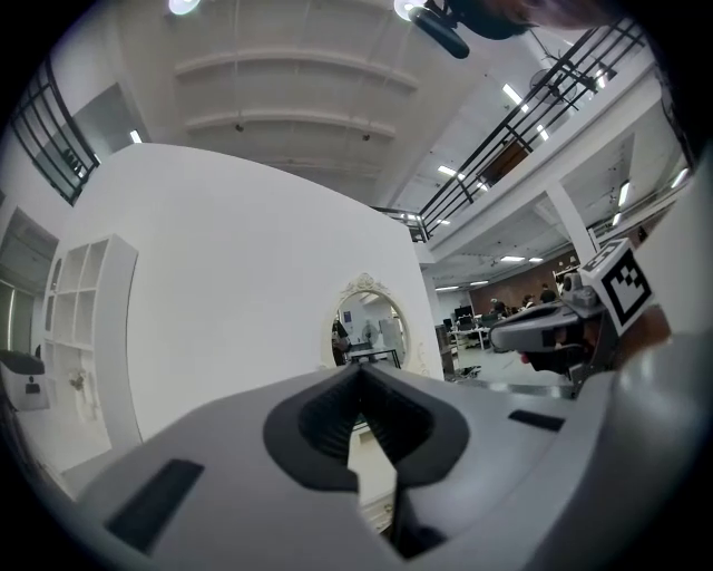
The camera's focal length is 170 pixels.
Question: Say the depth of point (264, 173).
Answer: 1013 millimetres

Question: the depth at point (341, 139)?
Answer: 3417 millimetres

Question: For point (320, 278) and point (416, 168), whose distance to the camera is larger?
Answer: point (416, 168)

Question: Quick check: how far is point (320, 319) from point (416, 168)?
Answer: 4713 millimetres

